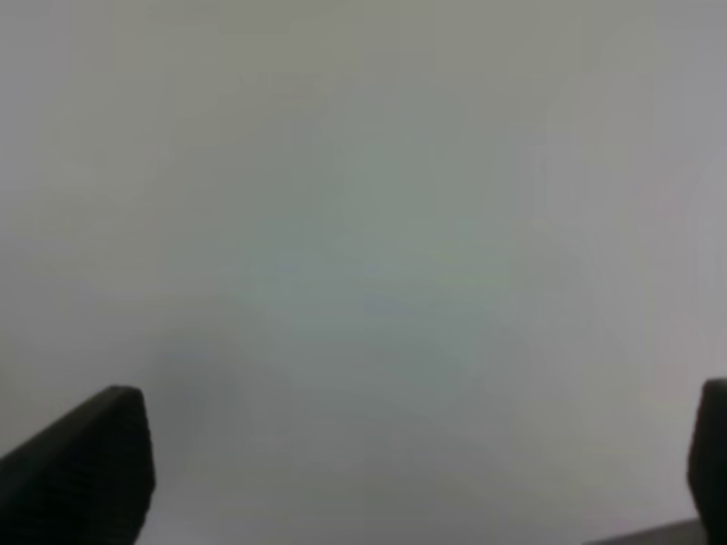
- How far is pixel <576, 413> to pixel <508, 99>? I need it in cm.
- 12.6 centimetres
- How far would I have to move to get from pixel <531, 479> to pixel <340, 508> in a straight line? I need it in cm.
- 6.7 centimetres
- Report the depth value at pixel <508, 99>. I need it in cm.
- 28.2 centimetres
